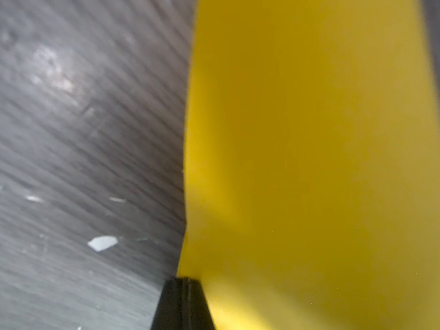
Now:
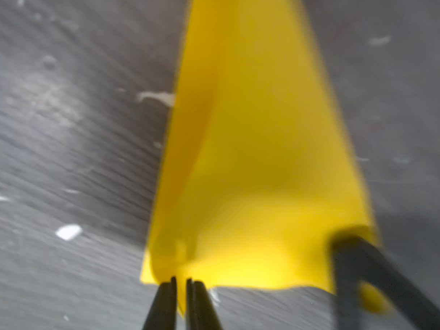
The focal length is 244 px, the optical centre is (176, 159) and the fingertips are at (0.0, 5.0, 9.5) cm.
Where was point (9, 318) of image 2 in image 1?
[17, 323]
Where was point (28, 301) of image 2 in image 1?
[40, 308]
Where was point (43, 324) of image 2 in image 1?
out of view
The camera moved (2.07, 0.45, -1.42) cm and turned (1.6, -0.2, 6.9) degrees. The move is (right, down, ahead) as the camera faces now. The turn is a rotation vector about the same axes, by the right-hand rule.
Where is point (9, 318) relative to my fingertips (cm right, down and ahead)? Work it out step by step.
Same point in image 1: (17, 323)
Lens distortion: small
Corrected for the turn = (17, 323) rotated by (-1.6, 0.2, -6.9) degrees = (37, 351)
Disparity in y = 351 - 318 = 33 px
Pixels from centre = 351 - 159 = 192 px
Depth = (focal length * move down - pixels from centre * move ahead) / disparity = (244 * 0.45 - 192 * (-1.42)) / 33 = (109.8 - (-272.64)) / 33 = 382.44 / 33 = 11.6 cm
Right of the camera: about -8.0 cm
Down from the camera: about 7.1 cm
From the fingertips = (right, down, depth) - fingertips = (-8.0, 7.1, 11.6) - (0.0, 5.0, 9.5) = (-8.0, 2.1, 2.1) cm
Would the fingertips close on that exact spot? no
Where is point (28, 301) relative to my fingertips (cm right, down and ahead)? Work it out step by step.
Same point in image 1: (40, 308)
Lens distortion: small
Corrected for the turn = (40, 308) rotated by (-1.6, 0.2, -6.9) degrees = (58, 333)
Disparity in y = 333 - 301 = 32 px
Pixels from centre = 333 - 159 = 174 px
Depth = (focal length * move down - pixels from centre * move ahead) / disparity = (244 * 0.45 - 174 * (-1.42)) / 32 = (109.8 - (-247.08)) / 32 = 356.88 / 32 = 11.2 cm
Right of the camera: about -6.9 cm
Down from the camera: about 6.1 cm
From the fingertips = (right, down, depth) - fingertips = (-6.9, 6.1, 11.2) - (0.0, 5.0, 9.5) = (-6.9, 1.1, 1.7) cm
Would the fingertips close on that exact spot? no
